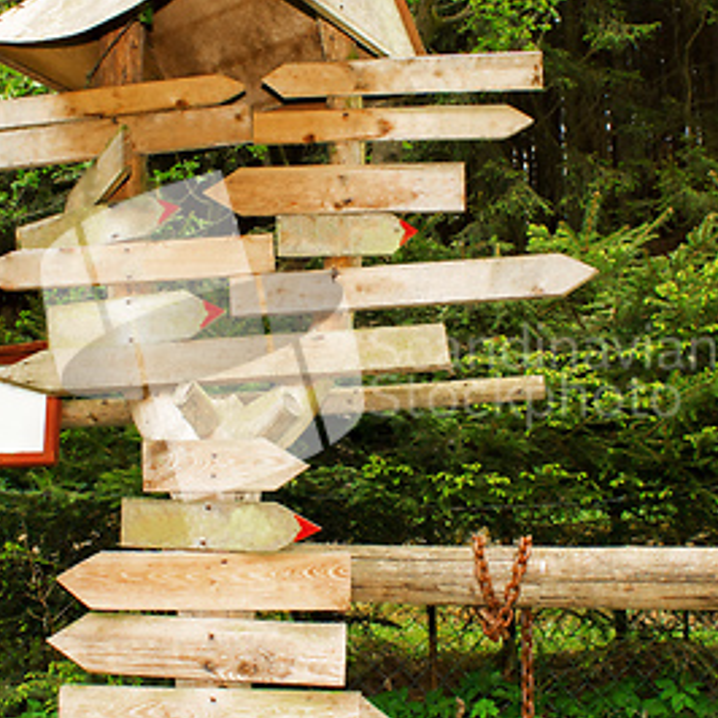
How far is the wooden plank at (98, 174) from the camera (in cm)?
325.4
